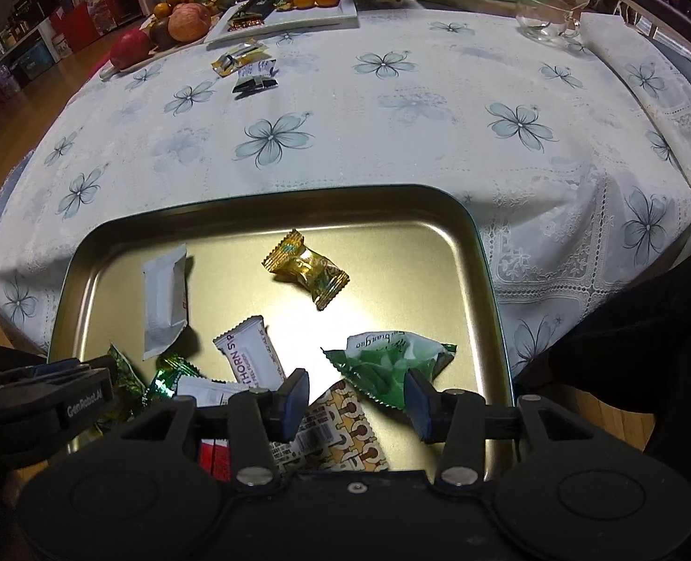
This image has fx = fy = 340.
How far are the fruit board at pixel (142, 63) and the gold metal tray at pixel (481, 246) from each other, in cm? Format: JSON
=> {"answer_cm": 63.8}
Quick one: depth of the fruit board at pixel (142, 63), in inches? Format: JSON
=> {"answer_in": 18.0}
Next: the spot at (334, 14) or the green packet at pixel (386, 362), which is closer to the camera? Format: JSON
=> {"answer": "green packet at pixel (386, 362)"}
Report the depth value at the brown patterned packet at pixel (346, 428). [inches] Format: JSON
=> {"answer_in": 6.8}
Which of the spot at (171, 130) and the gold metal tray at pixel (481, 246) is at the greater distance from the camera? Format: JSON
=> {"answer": "spot at (171, 130)"}
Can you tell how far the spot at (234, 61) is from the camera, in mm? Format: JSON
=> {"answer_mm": 390}
